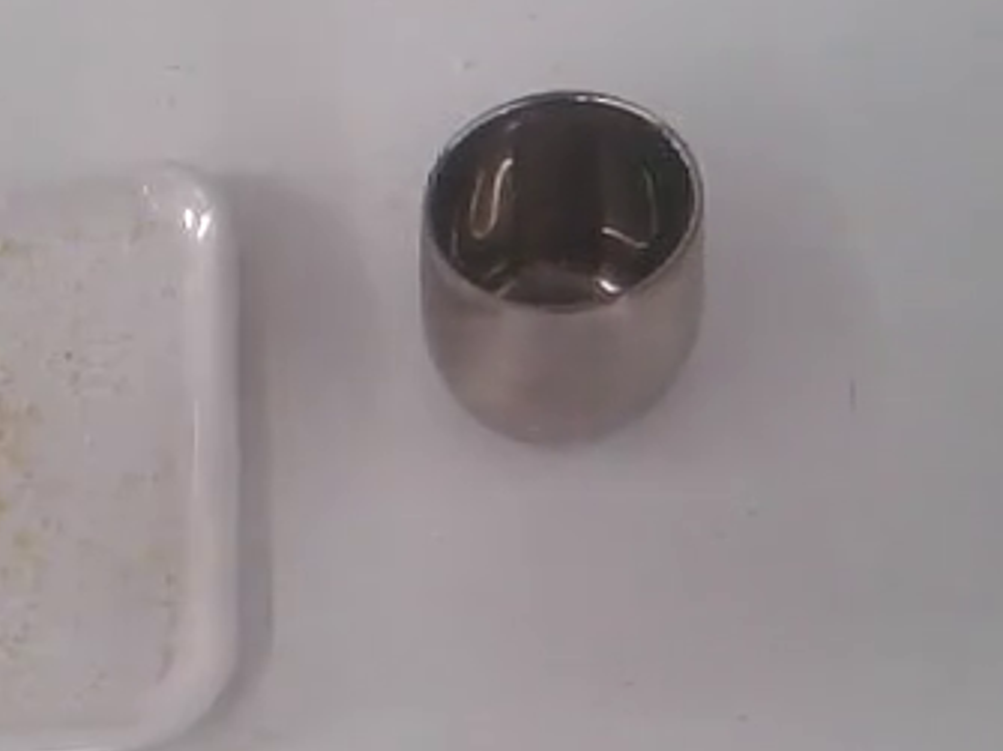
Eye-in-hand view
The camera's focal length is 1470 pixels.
Can the hand, opened 20 cm, get around the polished steel cup at x=561, y=234?
yes
Find the depth of the polished steel cup at x=561, y=234. Answer in centimeters.
Approximately 42.1 cm.
